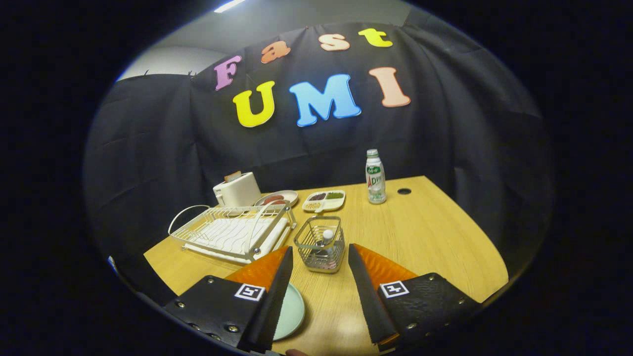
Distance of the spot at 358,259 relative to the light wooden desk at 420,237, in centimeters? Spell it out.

Twenty-nine centimetres

